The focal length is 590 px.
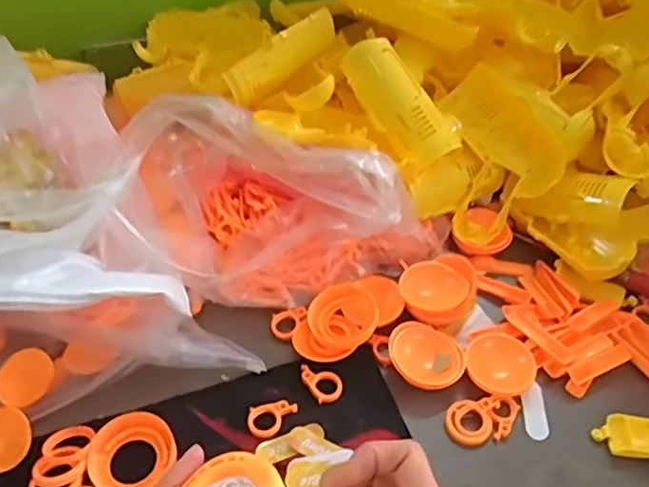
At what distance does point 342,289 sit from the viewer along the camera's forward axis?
0.50 m

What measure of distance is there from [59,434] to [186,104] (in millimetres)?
263

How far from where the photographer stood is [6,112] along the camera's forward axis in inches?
19.00

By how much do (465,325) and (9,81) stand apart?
43.2 centimetres

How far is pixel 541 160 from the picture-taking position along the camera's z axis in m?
0.56

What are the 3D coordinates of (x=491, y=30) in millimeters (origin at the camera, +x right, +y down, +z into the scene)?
(172, -219, 612)

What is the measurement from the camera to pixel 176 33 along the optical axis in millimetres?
625

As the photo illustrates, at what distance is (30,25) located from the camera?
0.94m

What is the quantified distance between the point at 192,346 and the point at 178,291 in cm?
4.5

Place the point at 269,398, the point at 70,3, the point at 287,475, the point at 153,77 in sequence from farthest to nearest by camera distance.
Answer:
the point at 70,3
the point at 153,77
the point at 269,398
the point at 287,475

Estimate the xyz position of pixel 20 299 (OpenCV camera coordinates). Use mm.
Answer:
(-179, 33, 351)

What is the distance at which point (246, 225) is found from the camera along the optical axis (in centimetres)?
53.1

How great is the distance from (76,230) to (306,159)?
0.18 m

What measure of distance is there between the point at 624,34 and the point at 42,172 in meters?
0.55

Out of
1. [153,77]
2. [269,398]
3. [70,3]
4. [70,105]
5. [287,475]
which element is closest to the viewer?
[287,475]

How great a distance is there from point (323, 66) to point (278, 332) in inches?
9.93

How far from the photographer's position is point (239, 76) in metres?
0.52

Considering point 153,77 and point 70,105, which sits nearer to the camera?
point 70,105

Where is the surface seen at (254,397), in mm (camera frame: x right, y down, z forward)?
(-54, 120, 459)

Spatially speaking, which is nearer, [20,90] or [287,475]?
[287,475]

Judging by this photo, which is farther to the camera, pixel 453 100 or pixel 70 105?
pixel 453 100

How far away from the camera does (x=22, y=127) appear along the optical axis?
1.588 ft

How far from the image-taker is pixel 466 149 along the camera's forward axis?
55.8 cm
